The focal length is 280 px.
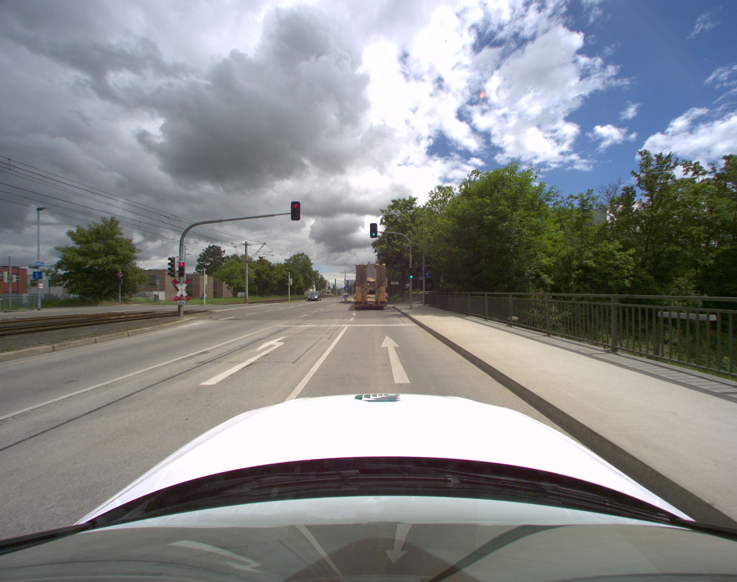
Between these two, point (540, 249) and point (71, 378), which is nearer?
point (71, 378)

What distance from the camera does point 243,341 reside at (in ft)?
28.6

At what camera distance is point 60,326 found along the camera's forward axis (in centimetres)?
1188

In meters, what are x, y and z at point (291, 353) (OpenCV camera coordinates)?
(-2.07, 1.59, 6.91)

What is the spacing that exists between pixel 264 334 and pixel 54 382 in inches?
219

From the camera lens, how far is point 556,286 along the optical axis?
741 inches

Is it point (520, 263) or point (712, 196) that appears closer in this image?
point (520, 263)

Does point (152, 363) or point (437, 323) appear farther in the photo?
point (437, 323)

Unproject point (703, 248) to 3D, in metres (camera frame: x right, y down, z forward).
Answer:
(22.48, -2.73, 18.78)

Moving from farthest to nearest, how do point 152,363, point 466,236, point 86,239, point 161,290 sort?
1. point 161,290
2. point 86,239
3. point 466,236
4. point 152,363

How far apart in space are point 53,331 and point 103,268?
24446 millimetres

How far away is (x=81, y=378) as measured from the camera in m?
5.04

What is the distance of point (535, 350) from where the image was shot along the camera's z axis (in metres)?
6.04

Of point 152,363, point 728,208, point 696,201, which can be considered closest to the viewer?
point 152,363

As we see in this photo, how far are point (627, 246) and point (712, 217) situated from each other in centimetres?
541

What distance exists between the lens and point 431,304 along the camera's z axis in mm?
22252

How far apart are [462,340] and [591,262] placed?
14868mm

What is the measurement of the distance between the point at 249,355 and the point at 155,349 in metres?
3.07

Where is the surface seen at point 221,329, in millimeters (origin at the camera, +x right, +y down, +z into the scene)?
(-6368, 1645, 11531)

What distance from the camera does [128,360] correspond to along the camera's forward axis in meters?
6.38

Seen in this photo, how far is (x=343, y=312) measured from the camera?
19027 mm

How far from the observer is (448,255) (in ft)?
61.8

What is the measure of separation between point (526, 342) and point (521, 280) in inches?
422
